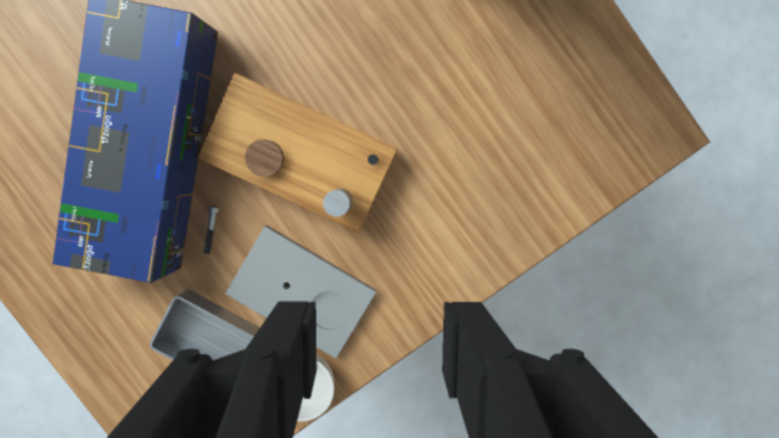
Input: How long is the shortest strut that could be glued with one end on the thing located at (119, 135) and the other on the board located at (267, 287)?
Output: 0.044 m.
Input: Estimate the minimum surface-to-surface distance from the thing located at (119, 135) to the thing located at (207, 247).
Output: 0.016 m.
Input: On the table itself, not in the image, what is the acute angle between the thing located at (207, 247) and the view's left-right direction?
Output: 79°.
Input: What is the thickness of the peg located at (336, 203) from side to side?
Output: 0.019 m.
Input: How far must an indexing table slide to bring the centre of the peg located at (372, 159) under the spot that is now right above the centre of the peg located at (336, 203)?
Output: 0.041 m.
